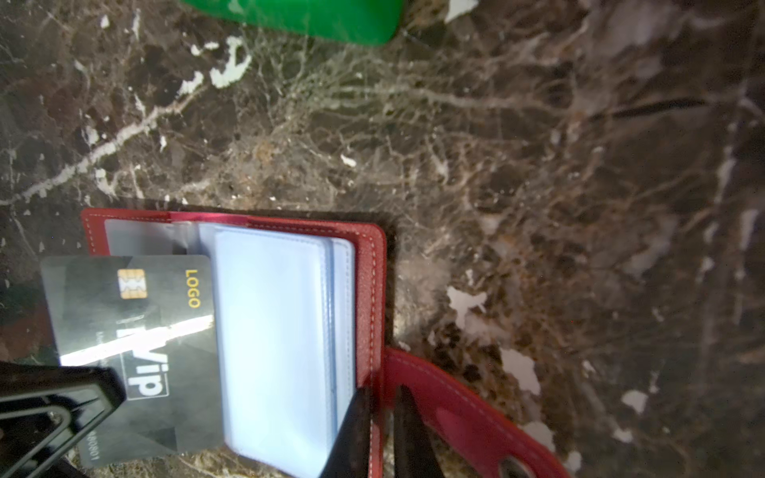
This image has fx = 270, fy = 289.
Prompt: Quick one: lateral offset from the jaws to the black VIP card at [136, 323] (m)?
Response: 0.094 m to the left

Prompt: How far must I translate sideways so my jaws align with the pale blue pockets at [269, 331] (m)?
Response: 0.040 m to the left

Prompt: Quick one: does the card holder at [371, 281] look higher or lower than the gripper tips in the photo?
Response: Higher

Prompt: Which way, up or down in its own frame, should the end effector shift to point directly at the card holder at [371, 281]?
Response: Up

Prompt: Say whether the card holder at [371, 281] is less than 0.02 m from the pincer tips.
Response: No

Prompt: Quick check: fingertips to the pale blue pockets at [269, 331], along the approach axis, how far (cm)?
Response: Approximately 1.5 cm

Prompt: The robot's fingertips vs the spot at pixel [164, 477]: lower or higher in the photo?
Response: Higher

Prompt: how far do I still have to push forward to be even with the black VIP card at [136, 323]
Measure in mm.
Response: Approximately 21 mm

